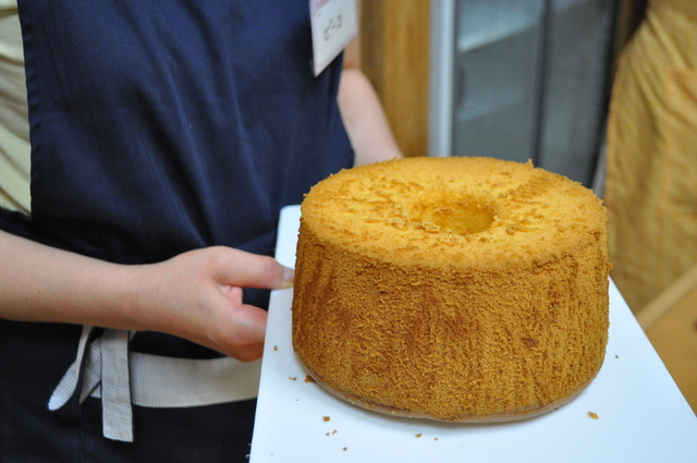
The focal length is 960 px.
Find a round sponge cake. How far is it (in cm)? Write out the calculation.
Pixel: (452, 289)
Edge pixels: (295, 280), (607, 295)
Apparent span = sqrt((607 - 295)**2 + (295 - 280)**2) = 312 px
True span ~ 20.5 cm
Depth = focal length * true span / apparent span = 960 * 20.5 / 312 = 63.1 cm
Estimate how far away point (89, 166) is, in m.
0.713
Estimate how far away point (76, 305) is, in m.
0.712
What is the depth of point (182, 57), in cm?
72.8
